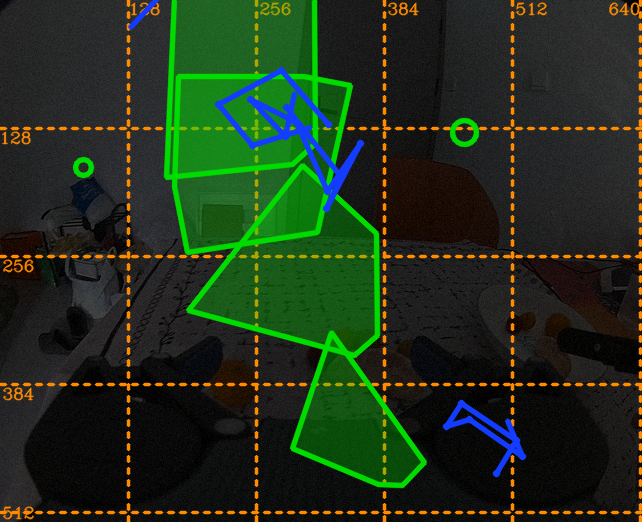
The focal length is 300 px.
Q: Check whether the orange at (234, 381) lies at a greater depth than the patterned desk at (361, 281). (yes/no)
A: No
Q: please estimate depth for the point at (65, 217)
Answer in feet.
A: Close to 4.4 ft.
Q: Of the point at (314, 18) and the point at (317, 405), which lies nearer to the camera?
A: the point at (317, 405)
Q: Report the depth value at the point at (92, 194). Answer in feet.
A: Approximately 4.4 ft.
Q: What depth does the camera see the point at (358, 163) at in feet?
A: 5.5 ft.
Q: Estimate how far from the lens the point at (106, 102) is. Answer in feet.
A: Approximately 4.0 ft.
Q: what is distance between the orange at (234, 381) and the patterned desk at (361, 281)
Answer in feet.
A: Just about 0.8 ft.
